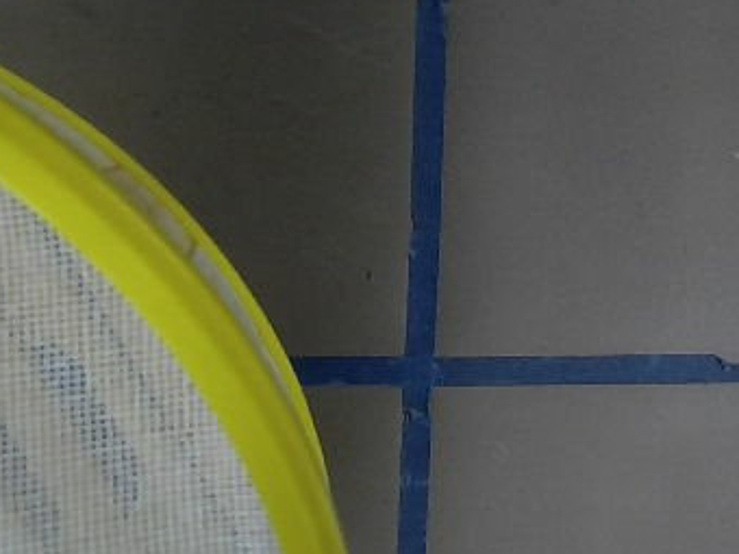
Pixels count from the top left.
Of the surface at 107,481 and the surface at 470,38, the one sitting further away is the surface at 470,38.
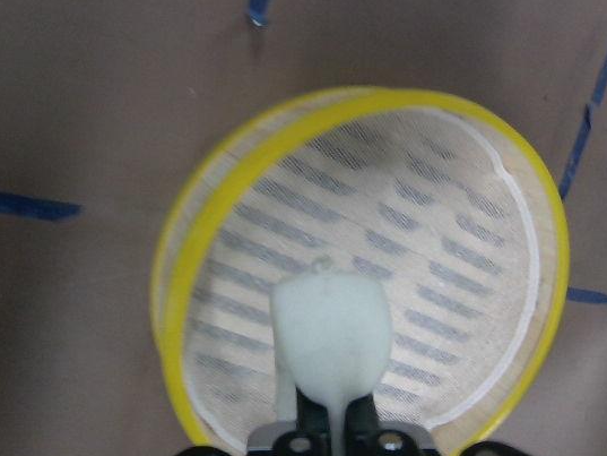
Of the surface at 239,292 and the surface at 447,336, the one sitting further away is the surface at 447,336.
